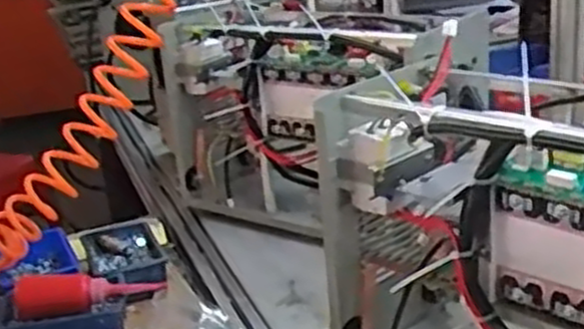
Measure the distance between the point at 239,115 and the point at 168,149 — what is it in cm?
49.5

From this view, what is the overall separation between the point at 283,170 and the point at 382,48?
0.882 feet

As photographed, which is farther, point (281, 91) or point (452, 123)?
point (281, 91)

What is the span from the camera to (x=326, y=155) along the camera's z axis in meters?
0.76

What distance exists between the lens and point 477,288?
2.290ft

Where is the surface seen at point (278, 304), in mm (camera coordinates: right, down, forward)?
(-17, 184, 1047)

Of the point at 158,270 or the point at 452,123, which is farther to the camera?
the point at 158,270

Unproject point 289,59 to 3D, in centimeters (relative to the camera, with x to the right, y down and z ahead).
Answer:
(-0.3, -15.5, 118.4)

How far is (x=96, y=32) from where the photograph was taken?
2669 millimetres

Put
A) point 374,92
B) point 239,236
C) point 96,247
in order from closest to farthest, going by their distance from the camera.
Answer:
point 374,92 → point 96,247 → point 239,236

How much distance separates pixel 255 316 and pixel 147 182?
553mm

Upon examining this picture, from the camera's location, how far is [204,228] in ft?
4.29

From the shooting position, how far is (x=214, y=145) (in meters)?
1.38

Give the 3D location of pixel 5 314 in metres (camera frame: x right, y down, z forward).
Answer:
(-0.356, 0.186, 0.984)

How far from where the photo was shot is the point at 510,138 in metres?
0.63

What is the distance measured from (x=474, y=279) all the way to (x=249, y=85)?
61.3 centimetres

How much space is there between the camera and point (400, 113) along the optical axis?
0.71 metres

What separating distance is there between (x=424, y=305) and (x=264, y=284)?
10.45 inches

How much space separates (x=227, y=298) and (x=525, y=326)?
411 millimetres

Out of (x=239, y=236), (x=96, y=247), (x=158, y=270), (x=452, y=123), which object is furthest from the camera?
(x=239, y=236)

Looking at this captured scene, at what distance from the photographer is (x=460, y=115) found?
2.197ft

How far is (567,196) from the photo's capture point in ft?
2.03
